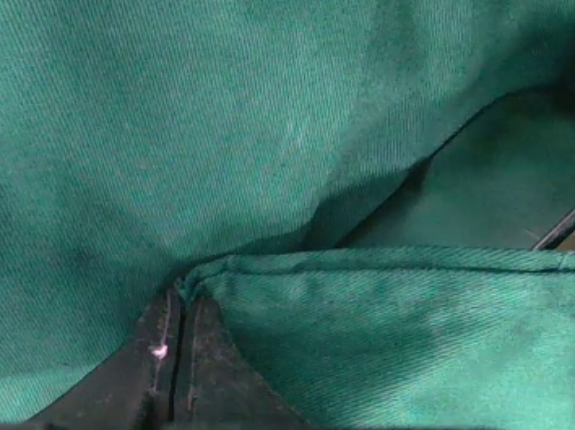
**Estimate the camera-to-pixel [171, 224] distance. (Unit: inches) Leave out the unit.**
5.4

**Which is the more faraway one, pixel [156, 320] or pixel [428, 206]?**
pixel [428, 206]

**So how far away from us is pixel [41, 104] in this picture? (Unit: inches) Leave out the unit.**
4.4

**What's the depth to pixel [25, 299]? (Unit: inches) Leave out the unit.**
4.9

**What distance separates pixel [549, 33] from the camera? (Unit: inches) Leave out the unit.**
6.6

